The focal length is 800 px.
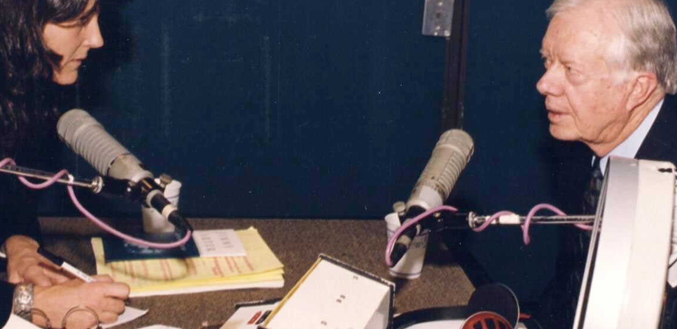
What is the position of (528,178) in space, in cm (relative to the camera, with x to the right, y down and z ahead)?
(68, 5, 293)

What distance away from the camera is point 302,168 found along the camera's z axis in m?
2.88

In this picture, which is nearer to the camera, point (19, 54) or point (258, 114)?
point (19, 54)

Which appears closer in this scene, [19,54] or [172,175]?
[19,54]

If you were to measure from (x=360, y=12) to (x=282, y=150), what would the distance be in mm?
550

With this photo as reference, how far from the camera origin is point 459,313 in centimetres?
146

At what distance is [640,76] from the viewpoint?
1847mm

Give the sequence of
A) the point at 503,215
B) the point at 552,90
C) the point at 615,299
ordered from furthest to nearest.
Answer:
the point at 552,90 > the point at 503,215 > the point at 615,299

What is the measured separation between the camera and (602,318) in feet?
2.38

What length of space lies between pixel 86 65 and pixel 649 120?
1.76m

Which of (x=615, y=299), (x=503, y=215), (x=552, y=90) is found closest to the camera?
(x=615, y=299)

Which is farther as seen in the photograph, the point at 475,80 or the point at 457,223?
the point at 475,80

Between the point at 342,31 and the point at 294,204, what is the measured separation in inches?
25.3

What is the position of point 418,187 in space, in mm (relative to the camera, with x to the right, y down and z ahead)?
(141, 40, 1441)

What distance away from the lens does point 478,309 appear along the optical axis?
4.55 ft

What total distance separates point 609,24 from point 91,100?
5.48ft

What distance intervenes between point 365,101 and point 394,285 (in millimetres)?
1694

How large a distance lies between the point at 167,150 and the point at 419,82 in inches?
35.9

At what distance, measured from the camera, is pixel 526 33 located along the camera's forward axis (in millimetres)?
2811

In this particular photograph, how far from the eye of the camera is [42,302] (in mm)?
1358

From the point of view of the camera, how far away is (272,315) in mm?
1075

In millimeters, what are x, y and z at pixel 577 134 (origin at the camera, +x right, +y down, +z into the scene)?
(571, -73, 1974)

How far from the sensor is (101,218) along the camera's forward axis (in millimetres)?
1968
